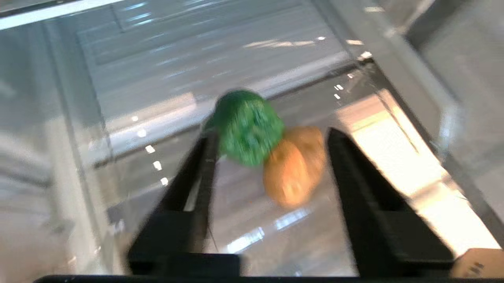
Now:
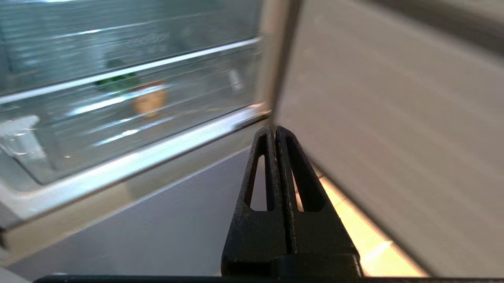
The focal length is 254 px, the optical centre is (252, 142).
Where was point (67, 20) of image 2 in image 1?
out of view
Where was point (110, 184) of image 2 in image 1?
[162, 141]
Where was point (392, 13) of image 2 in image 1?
out of view
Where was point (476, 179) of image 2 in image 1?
out of view
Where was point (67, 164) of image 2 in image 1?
[107, 121]
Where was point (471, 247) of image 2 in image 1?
out of view
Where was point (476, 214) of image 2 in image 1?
out of view
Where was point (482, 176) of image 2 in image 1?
out of view
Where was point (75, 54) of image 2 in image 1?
out of view
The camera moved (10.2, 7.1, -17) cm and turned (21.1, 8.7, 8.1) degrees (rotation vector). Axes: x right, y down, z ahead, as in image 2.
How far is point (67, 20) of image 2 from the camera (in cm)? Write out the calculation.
In image 1: out of view, so can't triangulate
Estimated depth ≈ 32.8 cm
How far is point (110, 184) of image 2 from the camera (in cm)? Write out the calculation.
In image 1: (162, 141)
Lens distortion: small
With the camera's turn undone = (162, 141) rotated by (-21.1, -8.7, -8.1) degrees = (114, 261)
Shift in y = 261 - 184 = 77 px
Pixels from centre = 261 - 142 = 119 px
Depth = (focal length * move down - pixels from centre * move ahead) / shift = (254 * 7.1 - 119 * (-17)) / 77 = (1803.4 - (-2023)) / 77 = 3826.4 / 77 = 49.7 cm
